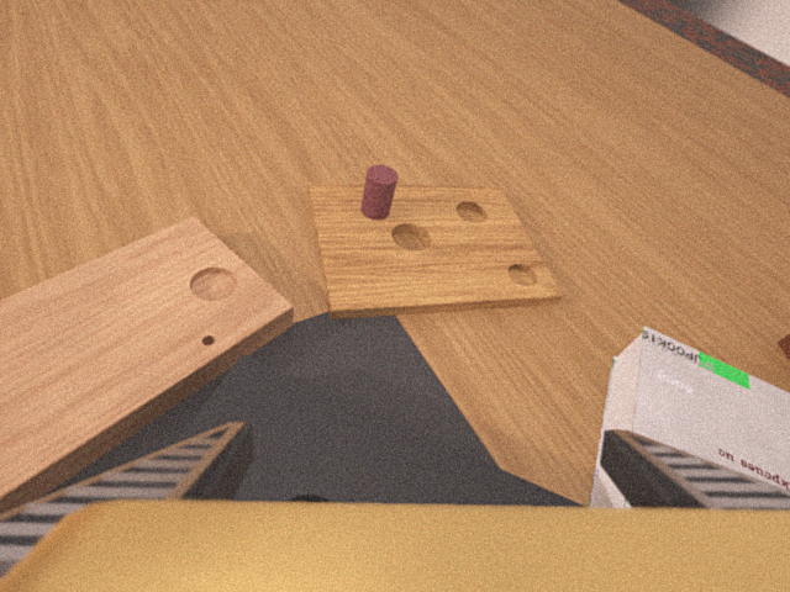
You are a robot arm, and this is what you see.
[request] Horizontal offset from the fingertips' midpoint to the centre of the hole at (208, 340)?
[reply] 0.126 m
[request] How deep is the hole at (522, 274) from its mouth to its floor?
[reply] 0.007 m
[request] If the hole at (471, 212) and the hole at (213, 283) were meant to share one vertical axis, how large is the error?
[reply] 0.205 m
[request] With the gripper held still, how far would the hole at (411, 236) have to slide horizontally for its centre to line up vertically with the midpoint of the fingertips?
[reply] 0.206 m
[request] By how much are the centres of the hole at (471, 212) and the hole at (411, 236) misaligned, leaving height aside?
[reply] 0.064 m
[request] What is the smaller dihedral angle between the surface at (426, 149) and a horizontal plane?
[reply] 0 degrees
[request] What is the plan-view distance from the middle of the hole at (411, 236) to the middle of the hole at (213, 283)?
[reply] 0.141 m
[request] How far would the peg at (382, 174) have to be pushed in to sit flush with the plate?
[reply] 0.033 m
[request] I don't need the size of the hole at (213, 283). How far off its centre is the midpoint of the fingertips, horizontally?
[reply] 0.160 m
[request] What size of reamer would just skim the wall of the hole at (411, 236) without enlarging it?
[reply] 0.030 m
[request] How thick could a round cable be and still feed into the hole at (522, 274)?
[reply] 0.022 m
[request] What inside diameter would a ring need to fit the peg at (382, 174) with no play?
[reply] 0.022 m
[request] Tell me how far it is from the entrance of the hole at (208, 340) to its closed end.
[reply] 0.008 m
